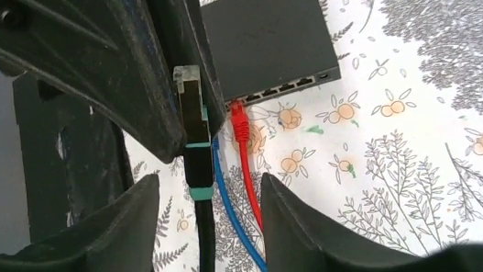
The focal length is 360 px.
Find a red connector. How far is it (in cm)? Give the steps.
Location: (240, 120)
Endpoints: (237, 101), (252, 210)
Apparent size = √((252 - 237)² + (210 - 101)²) = 110 px
Real size ≈ 8.9 cm
Distance from the camera = focal length × real size / apparent size = 360 × 8.9 / 110 = 29.1 cm
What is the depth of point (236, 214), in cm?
29.2
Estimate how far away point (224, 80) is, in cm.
30.1
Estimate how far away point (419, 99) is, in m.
0.26
